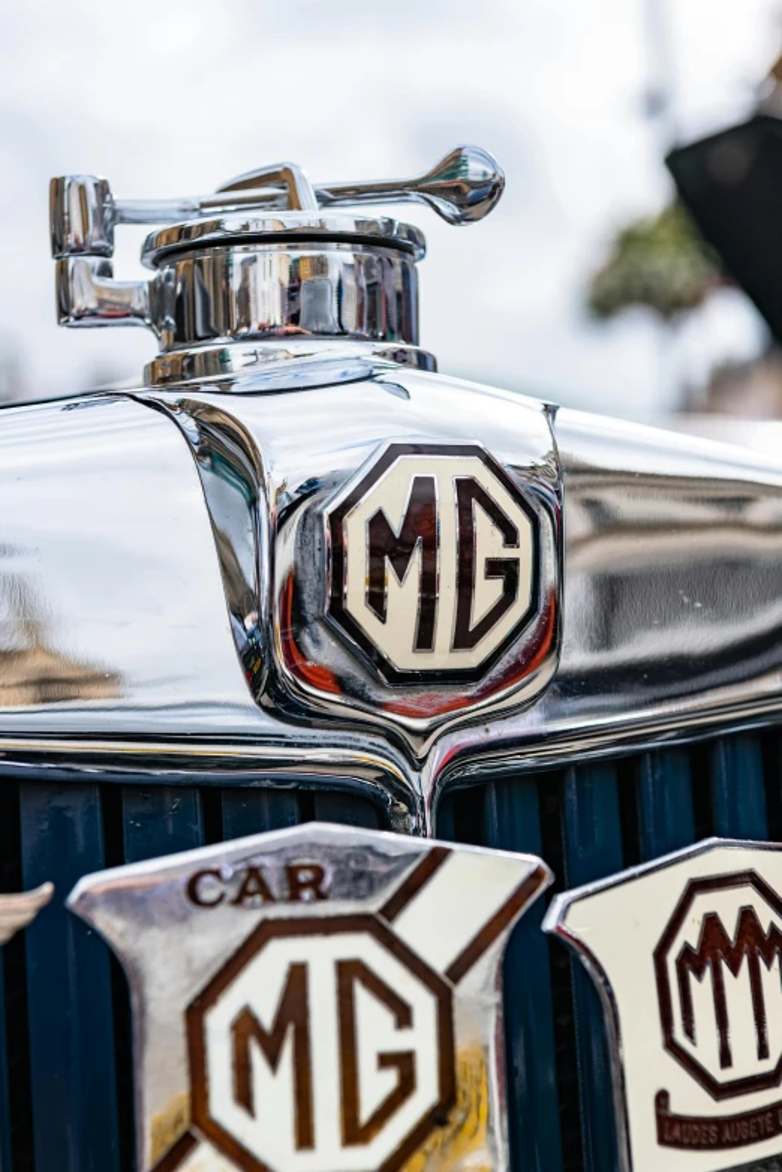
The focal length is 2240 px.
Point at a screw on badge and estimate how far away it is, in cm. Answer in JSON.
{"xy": [433, 561], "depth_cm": 54.4}
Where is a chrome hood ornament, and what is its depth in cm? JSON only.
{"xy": [261, 260], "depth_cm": 61.5}
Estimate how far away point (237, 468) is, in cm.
56.3
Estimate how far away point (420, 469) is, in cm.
55.2
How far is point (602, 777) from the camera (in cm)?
60.1
